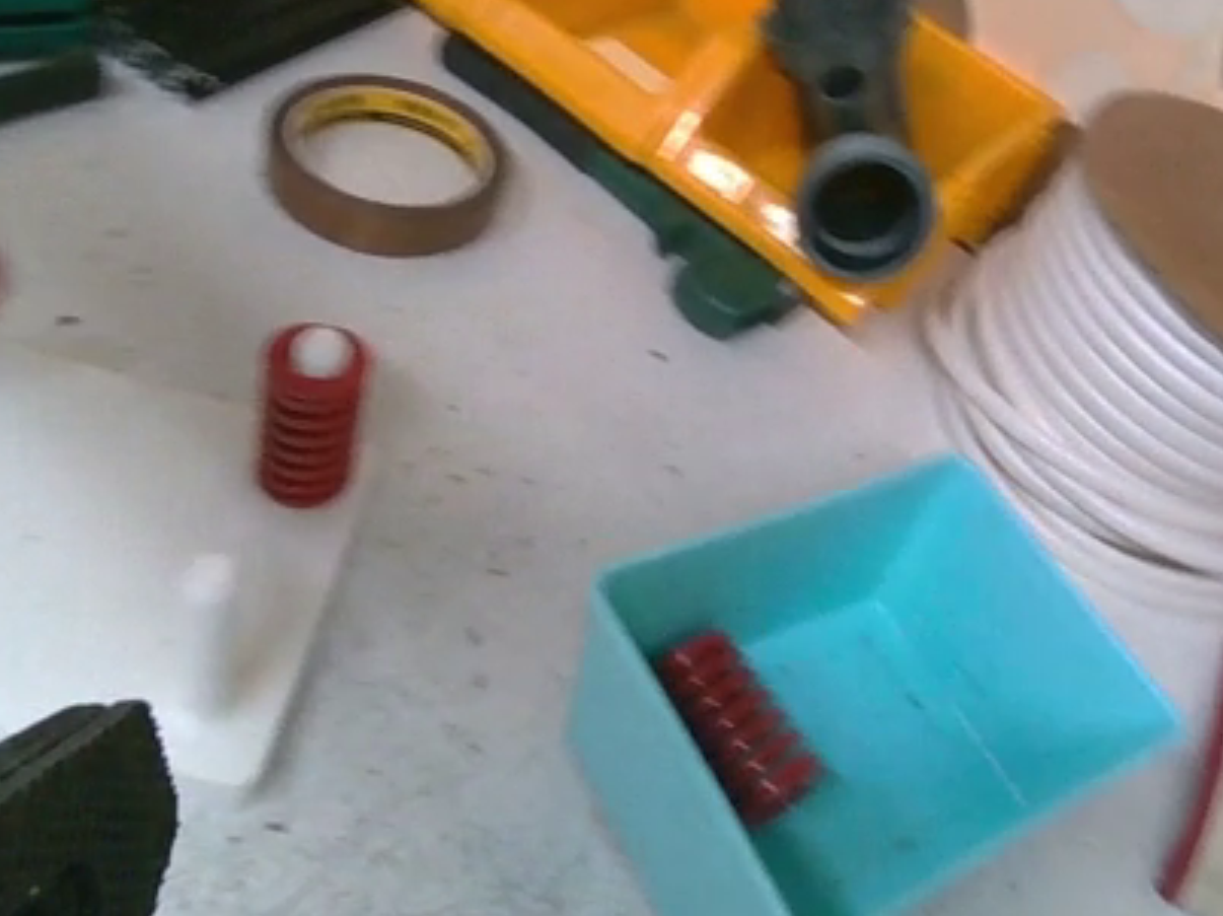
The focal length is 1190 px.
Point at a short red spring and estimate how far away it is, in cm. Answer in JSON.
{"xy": [737, 716], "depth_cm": 33.4}
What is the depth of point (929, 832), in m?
0.360
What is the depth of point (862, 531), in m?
0.378
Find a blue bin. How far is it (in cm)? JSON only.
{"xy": [652, 753], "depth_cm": 29.2}
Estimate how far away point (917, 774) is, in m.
0.374
